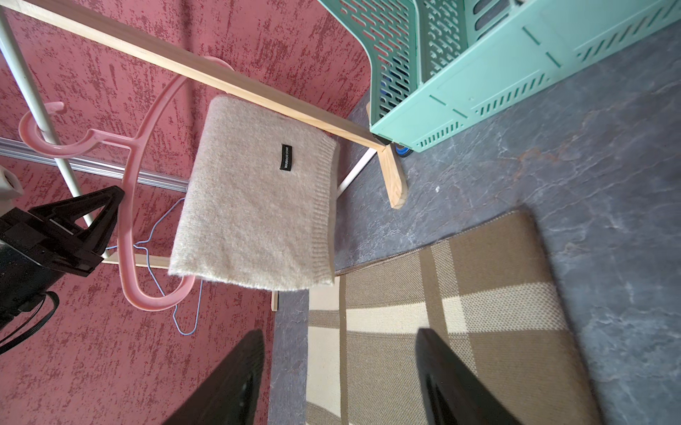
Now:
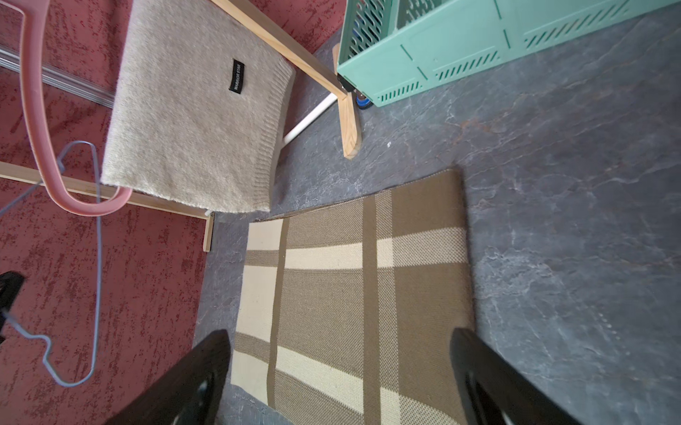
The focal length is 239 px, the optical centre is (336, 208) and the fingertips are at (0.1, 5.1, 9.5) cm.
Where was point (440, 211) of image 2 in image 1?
[514, 263]
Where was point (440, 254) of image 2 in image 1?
[526, 317]
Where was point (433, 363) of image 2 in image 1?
out of view
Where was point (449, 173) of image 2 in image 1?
[516, 215]
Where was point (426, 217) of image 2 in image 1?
[498, 270]
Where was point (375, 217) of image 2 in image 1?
[436, 272]
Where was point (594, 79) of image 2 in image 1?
out of view
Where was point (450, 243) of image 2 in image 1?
[536, 304]
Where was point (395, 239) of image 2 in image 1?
[463, 298]
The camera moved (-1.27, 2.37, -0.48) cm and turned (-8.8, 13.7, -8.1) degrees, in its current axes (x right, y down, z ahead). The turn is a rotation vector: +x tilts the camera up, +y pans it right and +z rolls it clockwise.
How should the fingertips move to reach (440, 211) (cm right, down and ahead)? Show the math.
Same point in image 1: (514, 263)
Lens distortion: small, but non-square pixels can throw off triangulation
Depth ~ 24.3 cm
Right of the camera = (x - centre x) * depth / focal length = (440 - 336) * 24.3 / 239 = 10.6 cm
Down from the camera = (y - centre y) * depth / focal length = (211 - 208) * 24.3 / 239 = 0.3 cm
Offset = (right, down, depth) - fingertips = (10.6, 0.3, 24.3) - (0.1, 5.1, 9.5) = (10.5, -4.8, 14.8) cm
Between the fingers? no
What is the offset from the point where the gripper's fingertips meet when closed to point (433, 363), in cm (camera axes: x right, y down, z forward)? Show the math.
Same point in image 1: out of view, so can't triangulate
Depth ~ 21.9 cm
Right of the camera ~ 8.9 cm
Down from the camera ~ 13.3 cm
Offset = (right, down, depth) - fingertips = (8.9, 13.3, 21.9) - (0.1, 5.1, 9.5) = (8.8, 8.2, 12.4) cm
Between the fingers? no
